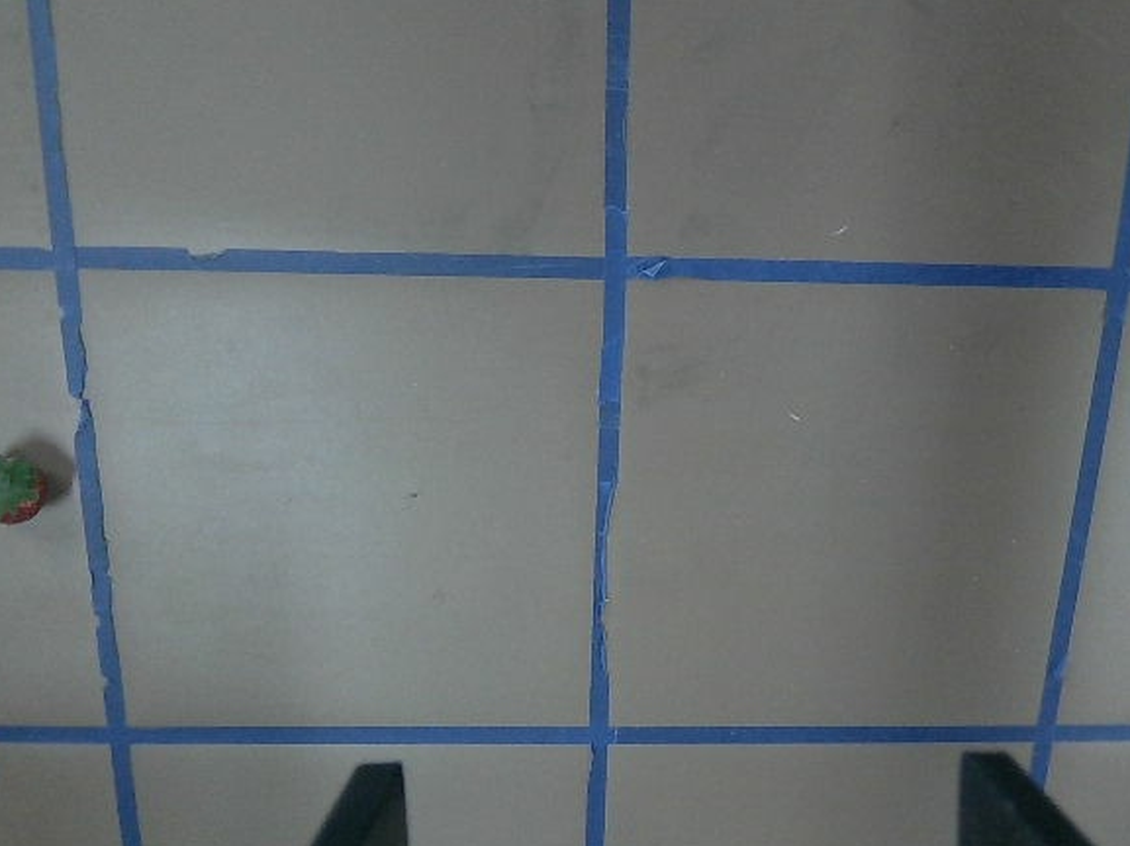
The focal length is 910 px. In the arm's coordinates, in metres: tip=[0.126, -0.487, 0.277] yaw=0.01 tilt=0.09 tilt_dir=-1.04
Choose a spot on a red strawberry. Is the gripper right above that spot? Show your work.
Red strawberry: at (10, 482)
Going straight down, the gripper lands at: (611, 466)
Offset right in the image ≈ -0.265 m
Offset up in the image ≈ 0.007 m
Image right, in the arm's axes = (cos(yaw), sin(yaw)) = (cos(0.01), sin(0.01)) = (1.000, 0.010)
Image up, in the arm's axes = (-sin(yaw), cos(yaw)) = (-0.010, 1.000)
Move = offset right · image right + offset up · image up = -0.265 · (1.000, 0.010) + 0.007 · (-0.010, 1.000) = (-0.265, 0.004) m
Goal = tip + move = (0.126, -0.487) + (-0.265, 0.004) = (-0.139, -0.483) m
Length of the move = √((-0.265)² + 0.004²) = 0.265 m
Lined up (within 0.02 m)? 0.265 ≥ 0.02, so no
